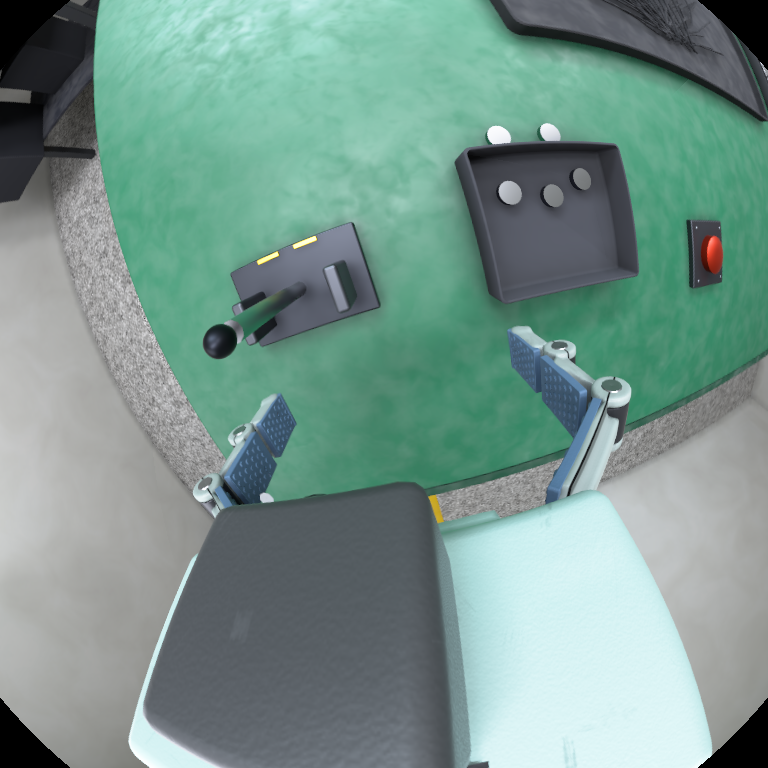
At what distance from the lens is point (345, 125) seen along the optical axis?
257mm

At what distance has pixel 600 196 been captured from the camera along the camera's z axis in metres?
0.273

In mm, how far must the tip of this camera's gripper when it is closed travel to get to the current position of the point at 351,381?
247

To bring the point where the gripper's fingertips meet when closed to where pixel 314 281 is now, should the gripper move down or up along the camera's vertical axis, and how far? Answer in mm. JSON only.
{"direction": "up", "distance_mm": 120}

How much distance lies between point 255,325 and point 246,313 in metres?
0.011

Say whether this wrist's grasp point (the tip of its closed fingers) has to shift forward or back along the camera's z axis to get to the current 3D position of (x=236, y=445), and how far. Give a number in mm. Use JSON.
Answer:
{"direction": "back", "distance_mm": 35}

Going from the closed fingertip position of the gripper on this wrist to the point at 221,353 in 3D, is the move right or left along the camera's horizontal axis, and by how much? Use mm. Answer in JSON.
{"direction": "left", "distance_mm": 104}

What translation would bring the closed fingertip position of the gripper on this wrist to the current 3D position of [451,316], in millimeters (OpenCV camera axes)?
(80, -83, 196)

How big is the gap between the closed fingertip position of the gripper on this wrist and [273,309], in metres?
0.133

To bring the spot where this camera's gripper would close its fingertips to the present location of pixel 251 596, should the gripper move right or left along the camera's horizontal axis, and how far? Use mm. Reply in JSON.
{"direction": "left", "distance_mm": 20}

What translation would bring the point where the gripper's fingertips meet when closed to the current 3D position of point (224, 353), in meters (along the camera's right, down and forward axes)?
(-0.103, -0.016, -0.009)

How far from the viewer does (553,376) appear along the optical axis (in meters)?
0.110

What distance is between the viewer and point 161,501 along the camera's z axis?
4.719 feet

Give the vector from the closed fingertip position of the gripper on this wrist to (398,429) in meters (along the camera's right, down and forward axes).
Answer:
(0.016, 0.072, 0.278)

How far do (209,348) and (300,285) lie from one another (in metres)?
0.186

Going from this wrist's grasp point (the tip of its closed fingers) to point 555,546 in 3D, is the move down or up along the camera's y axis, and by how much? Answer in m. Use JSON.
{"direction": "down", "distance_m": 0.028}

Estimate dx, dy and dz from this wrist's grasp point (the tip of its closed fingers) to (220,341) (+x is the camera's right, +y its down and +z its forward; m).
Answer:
(-0.103, -0.023, -0.014)

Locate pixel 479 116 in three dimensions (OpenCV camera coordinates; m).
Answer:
(0.115, -0.323, 0.245)

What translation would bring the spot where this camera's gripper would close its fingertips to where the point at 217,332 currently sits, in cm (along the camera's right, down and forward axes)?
(-10.6, -2.8, -1.4)
